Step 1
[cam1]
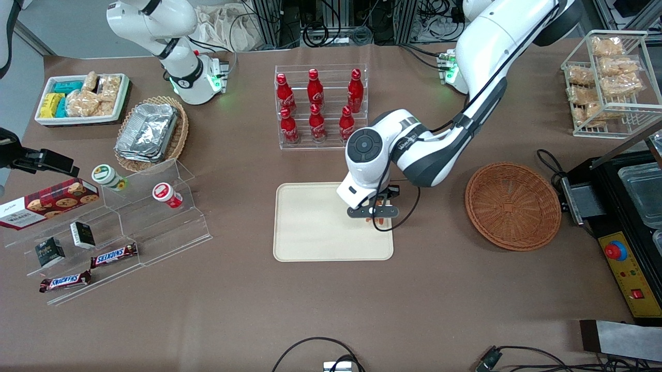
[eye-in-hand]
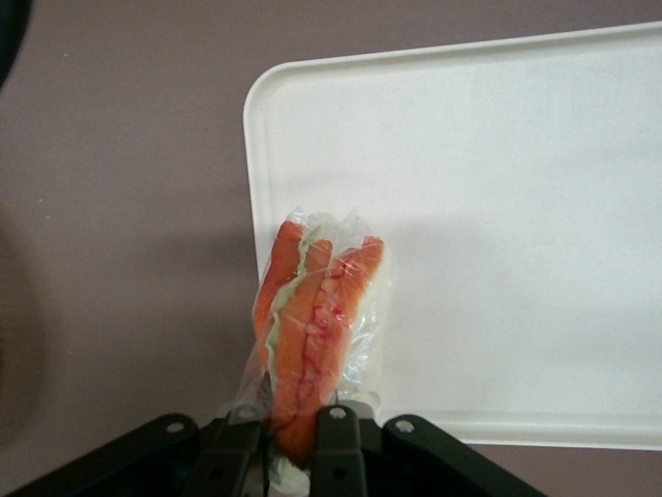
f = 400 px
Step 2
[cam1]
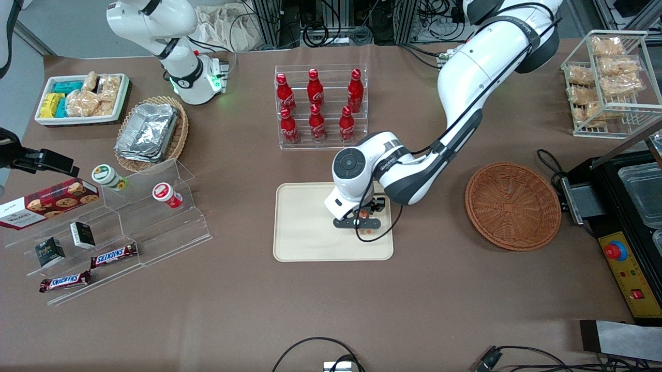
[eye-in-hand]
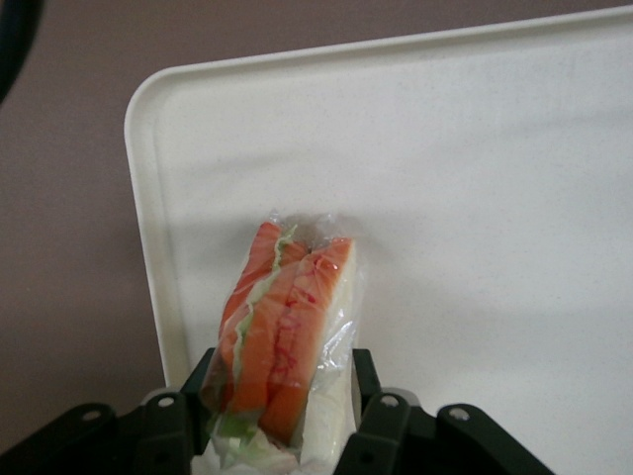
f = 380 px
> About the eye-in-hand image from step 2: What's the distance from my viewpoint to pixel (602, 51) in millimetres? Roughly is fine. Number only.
185
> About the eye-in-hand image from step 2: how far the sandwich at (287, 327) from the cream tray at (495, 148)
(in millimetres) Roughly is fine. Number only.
144
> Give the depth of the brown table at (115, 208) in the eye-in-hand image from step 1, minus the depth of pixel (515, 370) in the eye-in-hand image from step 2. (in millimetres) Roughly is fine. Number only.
88
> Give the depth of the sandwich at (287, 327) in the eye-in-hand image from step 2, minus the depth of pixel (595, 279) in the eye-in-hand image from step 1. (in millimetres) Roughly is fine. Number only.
-131
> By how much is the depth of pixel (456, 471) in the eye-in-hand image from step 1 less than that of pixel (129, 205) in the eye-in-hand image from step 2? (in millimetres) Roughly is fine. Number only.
139
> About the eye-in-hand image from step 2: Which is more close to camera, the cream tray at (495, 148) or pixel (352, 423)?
pixel (352, 423)
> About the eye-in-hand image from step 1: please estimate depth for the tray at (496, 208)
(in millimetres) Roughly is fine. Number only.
264
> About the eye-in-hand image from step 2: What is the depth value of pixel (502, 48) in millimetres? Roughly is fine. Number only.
190
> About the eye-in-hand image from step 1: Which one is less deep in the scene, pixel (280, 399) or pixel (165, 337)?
pixel (280, 399)
